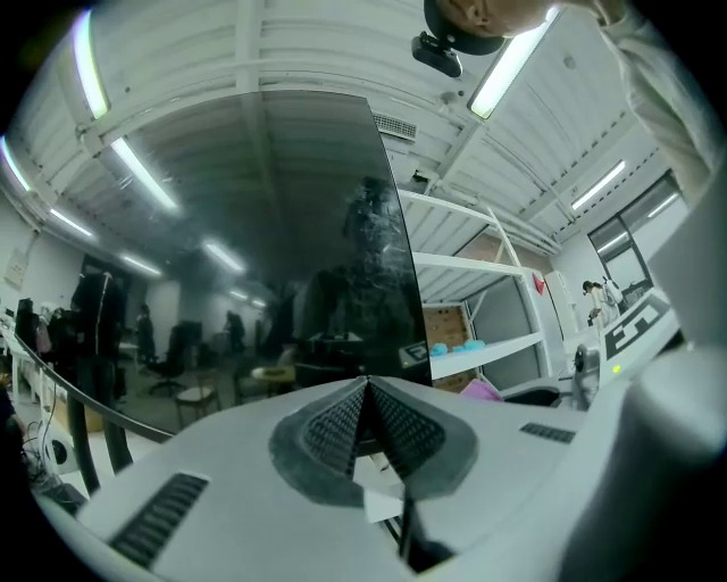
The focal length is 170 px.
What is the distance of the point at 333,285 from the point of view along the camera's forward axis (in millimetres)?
141

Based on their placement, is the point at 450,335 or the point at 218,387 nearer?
the point at 218,387

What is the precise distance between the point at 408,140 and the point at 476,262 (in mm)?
1119

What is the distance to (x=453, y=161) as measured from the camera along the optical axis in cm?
130.8

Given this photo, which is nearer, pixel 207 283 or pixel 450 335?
pixel 207 283

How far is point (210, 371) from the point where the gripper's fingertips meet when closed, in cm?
13.8

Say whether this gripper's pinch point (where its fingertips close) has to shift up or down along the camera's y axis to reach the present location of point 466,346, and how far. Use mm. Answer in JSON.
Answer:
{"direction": "down", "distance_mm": 280}

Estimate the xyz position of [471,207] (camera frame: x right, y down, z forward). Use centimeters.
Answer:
(125.8, -98.8, 165.3)

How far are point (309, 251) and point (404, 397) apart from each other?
0.417 ft

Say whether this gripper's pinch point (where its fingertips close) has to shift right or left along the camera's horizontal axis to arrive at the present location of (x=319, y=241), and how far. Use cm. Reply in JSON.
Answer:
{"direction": "left", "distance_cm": 4.5}

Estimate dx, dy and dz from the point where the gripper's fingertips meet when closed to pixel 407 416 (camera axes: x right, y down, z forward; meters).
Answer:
(0.014, 0.006, -0.039)

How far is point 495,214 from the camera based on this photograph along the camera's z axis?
171.2 cm

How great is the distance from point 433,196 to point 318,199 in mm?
1851

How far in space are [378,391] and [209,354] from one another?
142 mm

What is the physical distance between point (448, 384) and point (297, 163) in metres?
1.451

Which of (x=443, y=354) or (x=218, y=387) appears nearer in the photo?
(x=218, y=387)

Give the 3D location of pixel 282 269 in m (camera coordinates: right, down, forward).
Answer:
(-0.067, -0.020, 0.135)

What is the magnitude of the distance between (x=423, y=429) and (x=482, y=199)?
9.160 ft

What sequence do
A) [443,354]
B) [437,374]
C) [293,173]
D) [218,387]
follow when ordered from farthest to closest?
[443,354] > [437,374] > [293,173] > [218,387]

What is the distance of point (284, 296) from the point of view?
0.434ft

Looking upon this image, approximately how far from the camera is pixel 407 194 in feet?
2.638

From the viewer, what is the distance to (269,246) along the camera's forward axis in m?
0.135

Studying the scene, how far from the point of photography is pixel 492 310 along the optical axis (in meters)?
1.141

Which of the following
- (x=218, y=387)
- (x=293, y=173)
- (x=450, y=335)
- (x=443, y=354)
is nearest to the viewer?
(x=218, y=387)

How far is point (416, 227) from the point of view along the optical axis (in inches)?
42.21

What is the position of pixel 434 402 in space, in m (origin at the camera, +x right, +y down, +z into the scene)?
(0.034, 0.052, 0.070)

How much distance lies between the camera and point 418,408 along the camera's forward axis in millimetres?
67
